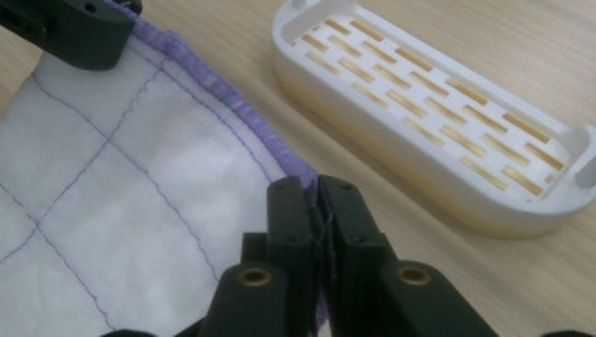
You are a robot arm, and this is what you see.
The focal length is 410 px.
how far away is the spot at [53, 12] from the camera in this shot
In cm, please. Digits only.
Answer: 10.6
Guess how far the cloth at [106, 192] is from the lens. In cm, please. Digits only.
Answer: 13.9
How far away from the viewer does the spot at [536, 277] sit (cm)? Digits only.
Answer: 17.2
What's the distance from my viewpoint to the spot at [547, 33] (cm)? Digits only.
Answer: 24.9
So how far away from us is the spot at [515, 165] in this picture (cm)? Digits only.
Answer: 18.7
How far is the cloth at [106, 192] from the spot at [515, 165] (cm)? Digits only.
Answer: 16.9
i need the depth for the spot at [591, 116]
In cm, please. Digits only.
Answer: 21.7
